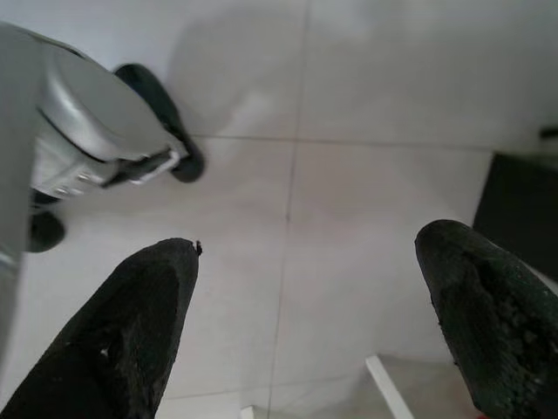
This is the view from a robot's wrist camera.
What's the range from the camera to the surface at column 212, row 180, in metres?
0.61 metres
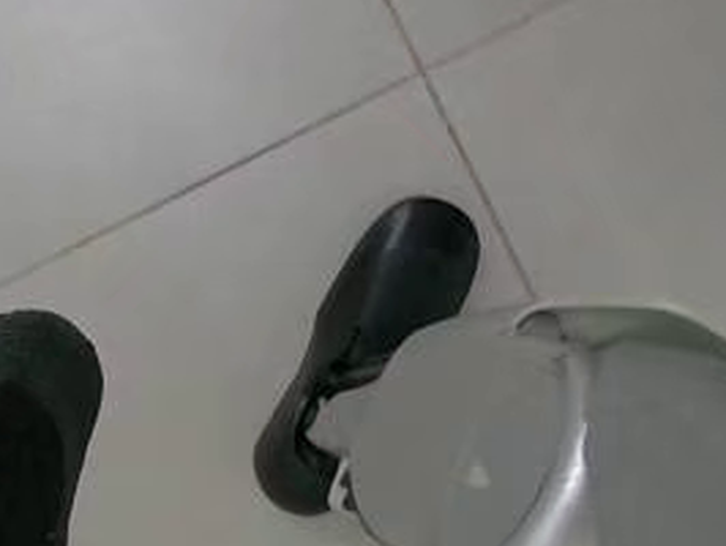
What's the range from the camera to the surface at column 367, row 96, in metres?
0.62 metres
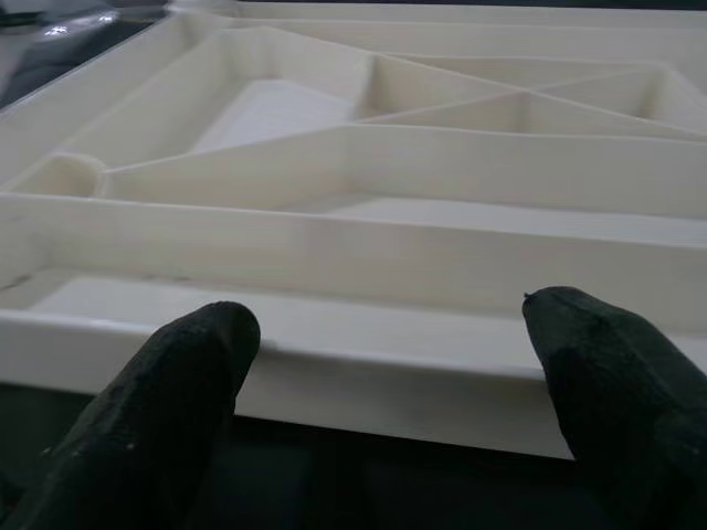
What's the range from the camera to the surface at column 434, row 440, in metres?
0.10 metres
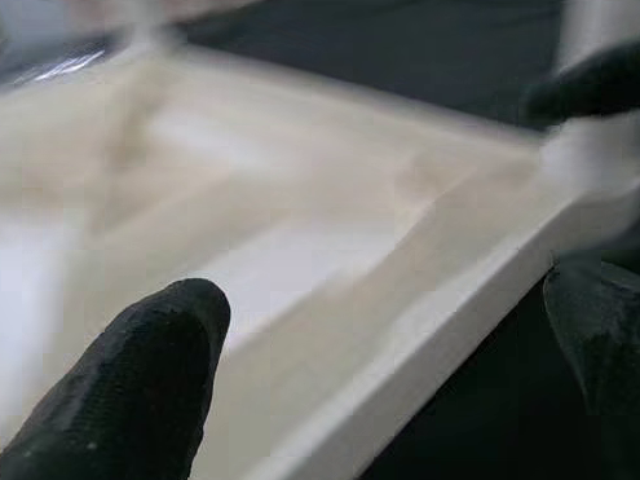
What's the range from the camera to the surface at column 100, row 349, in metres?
0.08 metres
